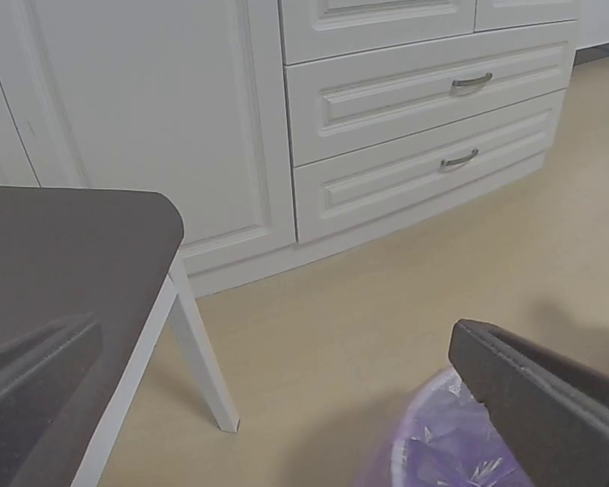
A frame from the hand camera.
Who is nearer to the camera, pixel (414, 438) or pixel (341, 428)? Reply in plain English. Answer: The nearer one is pixel (414, 438).
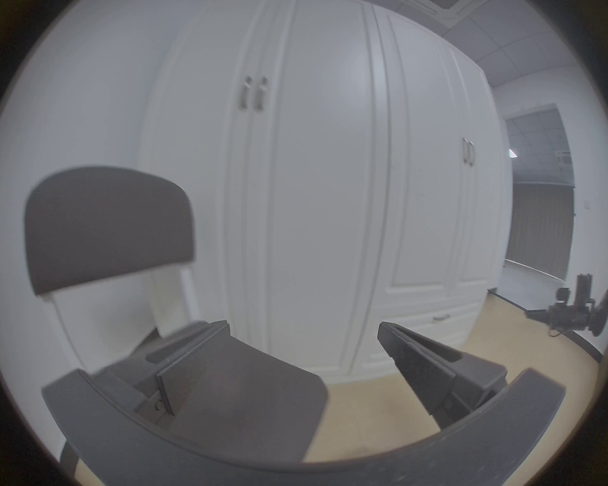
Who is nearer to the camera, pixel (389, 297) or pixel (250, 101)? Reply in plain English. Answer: The nearer one is pixel (250, 101).
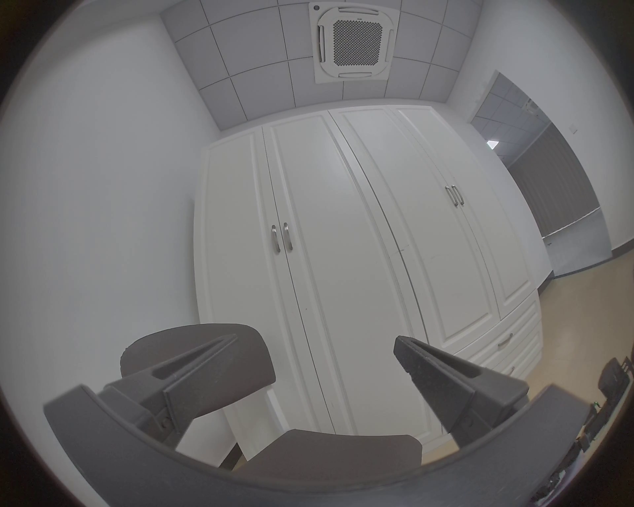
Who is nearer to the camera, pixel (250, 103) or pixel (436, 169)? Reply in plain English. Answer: The nearer one is pixel (436, 169).
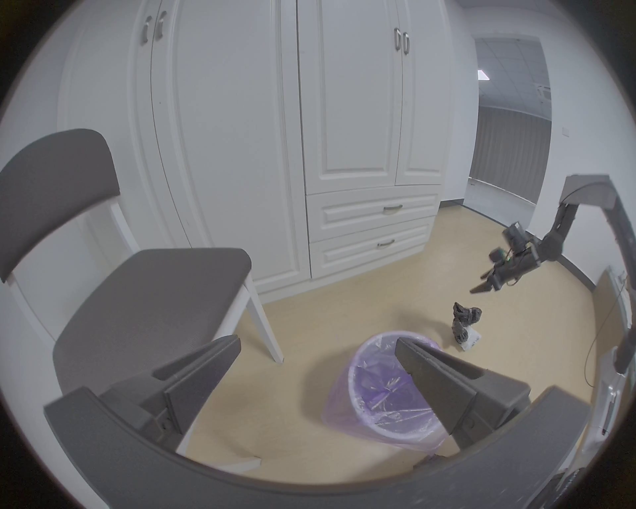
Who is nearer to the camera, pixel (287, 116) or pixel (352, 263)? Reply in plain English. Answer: The nearer one is pixel (287, 116).
